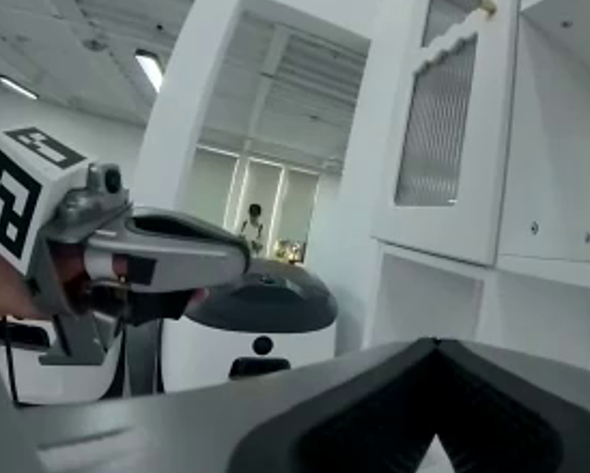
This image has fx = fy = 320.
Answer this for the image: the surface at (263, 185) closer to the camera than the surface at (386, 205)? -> Nope
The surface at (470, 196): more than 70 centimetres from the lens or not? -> Nope
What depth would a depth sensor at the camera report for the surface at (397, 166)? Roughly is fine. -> 53 centimetres
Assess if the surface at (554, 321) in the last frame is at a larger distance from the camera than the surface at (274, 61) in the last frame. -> Nope
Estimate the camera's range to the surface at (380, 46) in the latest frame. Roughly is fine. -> 142 centimetres
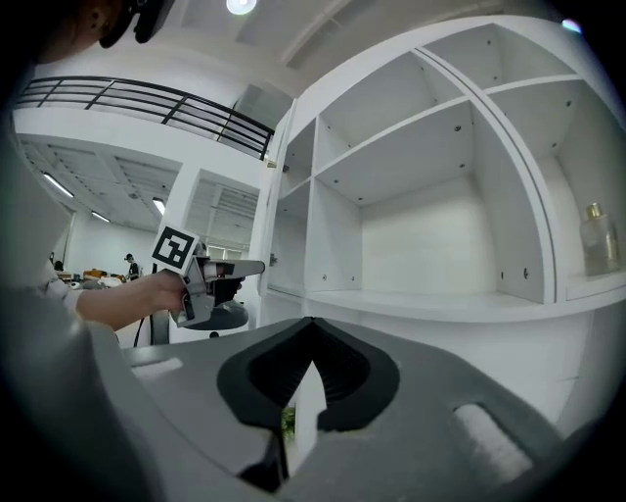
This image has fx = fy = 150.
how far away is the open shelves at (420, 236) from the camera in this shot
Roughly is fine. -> 36 centimetres
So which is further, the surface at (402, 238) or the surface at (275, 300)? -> The surface at (275, 300)
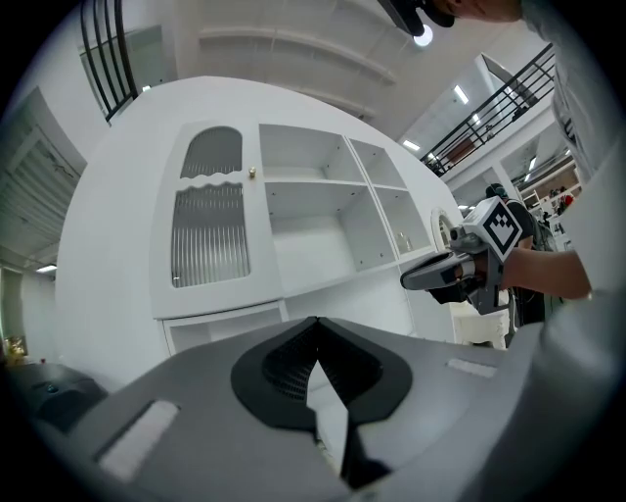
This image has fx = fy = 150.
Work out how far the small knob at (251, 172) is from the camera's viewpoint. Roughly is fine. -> 35 centimetres
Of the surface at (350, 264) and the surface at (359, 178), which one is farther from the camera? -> The surface at (350, 264)
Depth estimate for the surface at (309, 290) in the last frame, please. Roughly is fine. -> 34 centimetres
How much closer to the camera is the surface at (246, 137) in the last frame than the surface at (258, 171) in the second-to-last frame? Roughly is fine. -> 131 centimetres
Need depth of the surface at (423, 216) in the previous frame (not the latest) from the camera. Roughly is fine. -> 36 centimetres
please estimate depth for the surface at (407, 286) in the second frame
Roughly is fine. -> 36 centimetres
